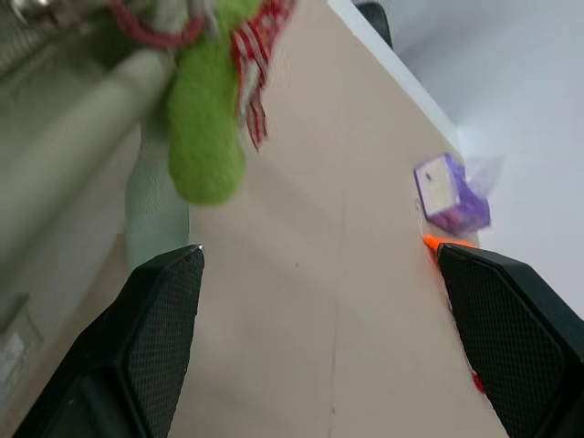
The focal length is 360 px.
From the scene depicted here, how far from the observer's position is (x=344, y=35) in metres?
0.63

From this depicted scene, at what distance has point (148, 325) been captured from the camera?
6.4 centimetres

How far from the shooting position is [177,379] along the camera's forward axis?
7.7cm

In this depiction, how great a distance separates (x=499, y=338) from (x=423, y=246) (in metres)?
0.49

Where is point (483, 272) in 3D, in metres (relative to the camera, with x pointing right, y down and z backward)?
(0.042, 0.012, -0.079)

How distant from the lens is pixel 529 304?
0.07m

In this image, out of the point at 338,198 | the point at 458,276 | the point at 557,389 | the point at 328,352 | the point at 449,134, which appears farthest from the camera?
the point at 449,134

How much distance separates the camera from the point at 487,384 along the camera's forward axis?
77 millimetres

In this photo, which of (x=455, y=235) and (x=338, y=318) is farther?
(x=455, y=235)

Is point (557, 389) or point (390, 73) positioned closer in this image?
point (557, 389)

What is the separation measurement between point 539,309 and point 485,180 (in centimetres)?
59.0

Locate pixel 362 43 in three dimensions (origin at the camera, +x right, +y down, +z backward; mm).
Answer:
(141, -334, -685)

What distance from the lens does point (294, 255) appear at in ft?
1.08

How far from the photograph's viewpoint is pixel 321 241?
36.5 centimetres

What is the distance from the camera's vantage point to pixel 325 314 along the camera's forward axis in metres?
0.33

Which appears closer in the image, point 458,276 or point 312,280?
point 458,276

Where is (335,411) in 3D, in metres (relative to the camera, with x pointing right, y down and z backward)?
(0.037, 0.153, -0.288)

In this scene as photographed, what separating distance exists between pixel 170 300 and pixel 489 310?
6.7 cm

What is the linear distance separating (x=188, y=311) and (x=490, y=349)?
0.07 metres

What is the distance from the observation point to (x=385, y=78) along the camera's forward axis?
0.70 metres

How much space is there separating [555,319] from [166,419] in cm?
7.3

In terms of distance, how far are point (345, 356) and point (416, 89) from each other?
2.246ft

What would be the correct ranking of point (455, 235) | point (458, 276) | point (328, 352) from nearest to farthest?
point (458, 276) → point (328, 352) → point (455, 235)
